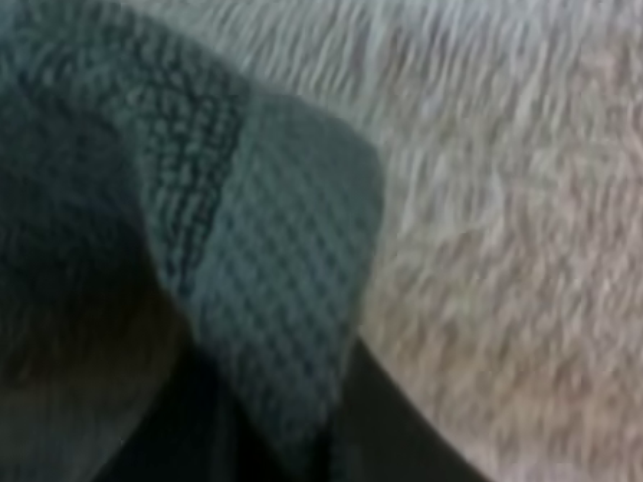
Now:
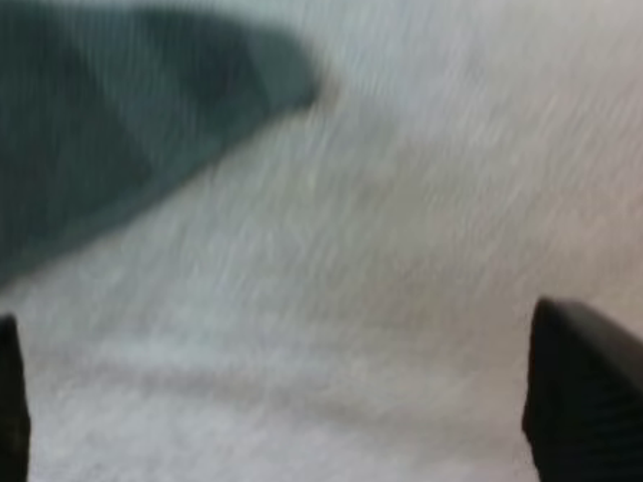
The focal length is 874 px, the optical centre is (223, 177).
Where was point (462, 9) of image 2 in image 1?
out of view
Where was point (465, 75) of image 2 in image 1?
out of view
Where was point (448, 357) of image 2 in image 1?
out of view
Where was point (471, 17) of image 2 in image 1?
out of view
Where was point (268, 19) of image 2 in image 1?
out of view
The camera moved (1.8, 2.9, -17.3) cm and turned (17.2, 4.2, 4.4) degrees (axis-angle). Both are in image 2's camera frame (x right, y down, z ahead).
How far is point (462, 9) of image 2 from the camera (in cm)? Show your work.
In image 1: out of view, so can't triangulate
Depth by eye ≈ 32.9 cm
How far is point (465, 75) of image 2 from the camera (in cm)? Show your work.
In image 1: out of view, so can't triangulate
Depth by eye ≈ 32.4 cm
